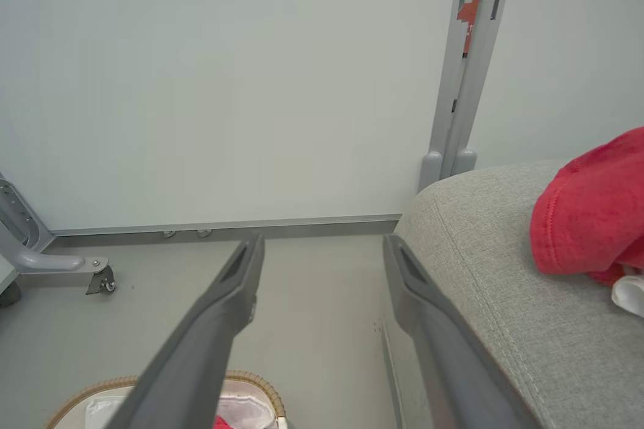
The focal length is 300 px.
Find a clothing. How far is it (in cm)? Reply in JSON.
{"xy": [617, 215], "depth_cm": 17.0}
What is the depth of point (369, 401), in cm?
50.3
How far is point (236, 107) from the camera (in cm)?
58.4
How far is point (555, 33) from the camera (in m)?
0.48
